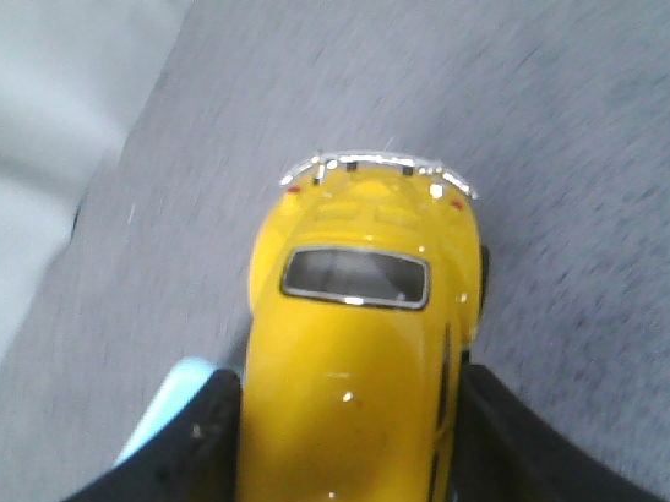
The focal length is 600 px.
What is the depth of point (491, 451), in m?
0.086
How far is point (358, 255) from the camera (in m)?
0.108
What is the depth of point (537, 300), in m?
0.307
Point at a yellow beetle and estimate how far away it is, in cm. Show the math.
Location: (366, 282)
Opposite edges: (247, 365), (457, 383)
Size in the image = √((457 - 247)² + (383 - 365)²) = 211 px
Real size ≈ 3.6 cm
Depth = focal length × real size / size in the image = 600 × 3.6 / 211 = 10.2 cm
